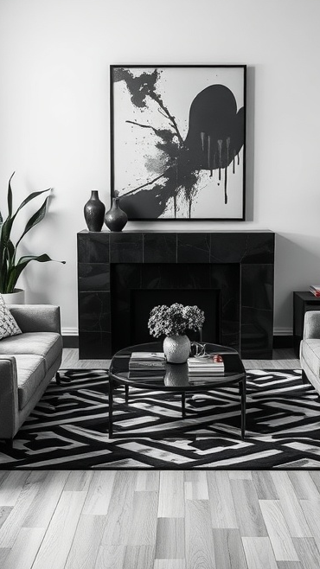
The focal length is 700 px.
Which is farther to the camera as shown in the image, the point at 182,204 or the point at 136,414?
the point at 182,204

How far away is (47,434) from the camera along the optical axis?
4031 mm

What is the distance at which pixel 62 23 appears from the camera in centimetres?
580

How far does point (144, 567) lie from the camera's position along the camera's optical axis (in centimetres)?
261

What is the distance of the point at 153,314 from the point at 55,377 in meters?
1.37

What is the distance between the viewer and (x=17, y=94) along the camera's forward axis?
590 cm

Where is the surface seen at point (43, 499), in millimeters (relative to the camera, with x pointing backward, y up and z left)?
(-3194, -964, 523)

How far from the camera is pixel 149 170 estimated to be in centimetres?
590

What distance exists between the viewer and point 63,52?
5838 millimetres

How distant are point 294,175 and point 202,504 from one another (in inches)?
139

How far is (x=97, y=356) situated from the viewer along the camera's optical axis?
5770 mm

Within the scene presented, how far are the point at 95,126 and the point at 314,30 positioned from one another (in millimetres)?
2025

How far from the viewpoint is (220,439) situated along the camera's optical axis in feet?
12.9

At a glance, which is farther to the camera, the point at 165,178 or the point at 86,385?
the point at 165,178

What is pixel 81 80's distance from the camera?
5.86 metres

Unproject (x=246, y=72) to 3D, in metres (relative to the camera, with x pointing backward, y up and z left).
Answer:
(-5.81, 1.80, -0.73)

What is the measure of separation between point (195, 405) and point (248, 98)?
2750 mm

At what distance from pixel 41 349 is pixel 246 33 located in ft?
10.5

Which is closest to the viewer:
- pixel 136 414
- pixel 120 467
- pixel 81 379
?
pixel 120 467

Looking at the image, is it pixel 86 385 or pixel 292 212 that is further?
pixel 292 212

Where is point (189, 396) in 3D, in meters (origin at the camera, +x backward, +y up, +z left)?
(-4.82, -0.77, -0.21)

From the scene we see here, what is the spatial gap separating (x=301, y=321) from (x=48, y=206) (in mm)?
2350

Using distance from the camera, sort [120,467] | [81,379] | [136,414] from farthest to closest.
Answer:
[81,379] > [136,414] > [120,467]
